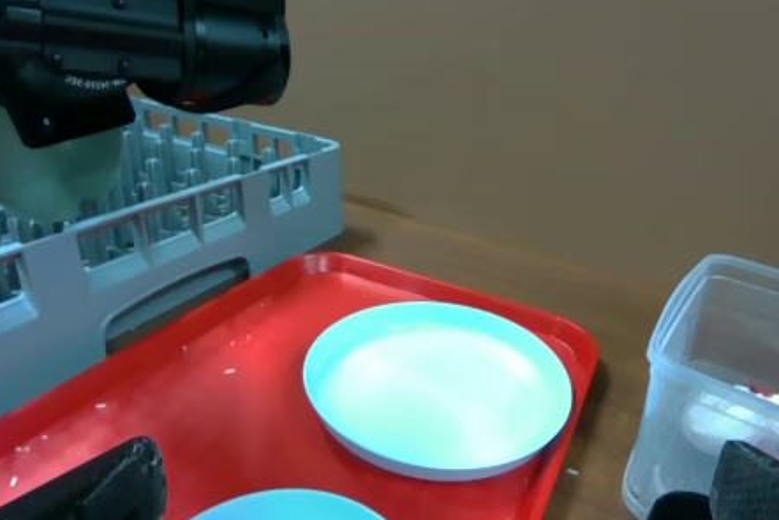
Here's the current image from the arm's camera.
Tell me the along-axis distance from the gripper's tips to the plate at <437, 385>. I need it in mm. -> 265mm
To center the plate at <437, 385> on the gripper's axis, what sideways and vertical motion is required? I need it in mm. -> 2mm left / 183mm down
